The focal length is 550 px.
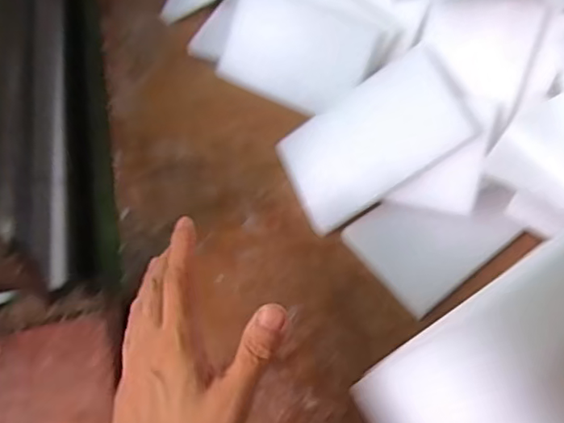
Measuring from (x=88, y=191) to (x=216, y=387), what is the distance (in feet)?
1.209

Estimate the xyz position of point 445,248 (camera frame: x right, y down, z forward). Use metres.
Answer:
(0.155, 0.035, 0.496)

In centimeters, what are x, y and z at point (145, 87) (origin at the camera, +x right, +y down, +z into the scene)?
(-15.2, -14.5, 67.9)

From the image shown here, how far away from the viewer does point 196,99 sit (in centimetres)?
65.5

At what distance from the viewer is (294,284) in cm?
50.9

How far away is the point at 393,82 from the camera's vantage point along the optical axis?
52.4cm

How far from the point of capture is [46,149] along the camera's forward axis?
63.5 cm

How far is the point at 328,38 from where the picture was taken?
59.7 cm

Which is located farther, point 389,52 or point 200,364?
point 389,52

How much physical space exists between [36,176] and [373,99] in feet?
1.140

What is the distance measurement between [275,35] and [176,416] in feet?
1.466

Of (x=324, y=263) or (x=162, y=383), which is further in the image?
(x=324, y=263)

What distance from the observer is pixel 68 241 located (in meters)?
0.582

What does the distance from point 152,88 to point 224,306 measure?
30.5 centimetres

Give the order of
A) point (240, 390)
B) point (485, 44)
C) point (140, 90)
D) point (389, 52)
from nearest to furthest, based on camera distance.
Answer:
point (240, 390) → point (485, 44) → point (389, 52) → point (140, 90)

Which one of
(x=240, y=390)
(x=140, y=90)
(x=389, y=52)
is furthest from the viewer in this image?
(x=140, y=90)

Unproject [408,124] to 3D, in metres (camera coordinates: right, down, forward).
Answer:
(0.123, -0.084, 0.512)

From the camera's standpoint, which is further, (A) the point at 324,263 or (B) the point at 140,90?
(B) the point at 140,90

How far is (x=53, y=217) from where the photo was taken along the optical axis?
59.1cm

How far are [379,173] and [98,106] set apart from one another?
1.201ft

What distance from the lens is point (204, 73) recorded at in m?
0.669

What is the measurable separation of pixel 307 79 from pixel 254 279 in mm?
235

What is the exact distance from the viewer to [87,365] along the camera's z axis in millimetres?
470
